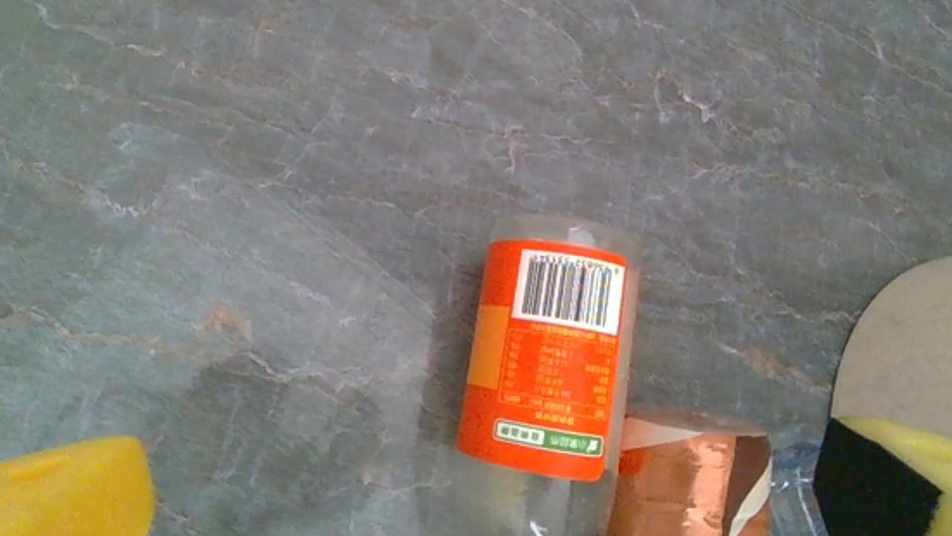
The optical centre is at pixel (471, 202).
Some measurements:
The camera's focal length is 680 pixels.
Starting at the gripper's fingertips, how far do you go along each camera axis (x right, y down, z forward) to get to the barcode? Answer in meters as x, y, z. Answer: 0.033, -0.005, 0.137
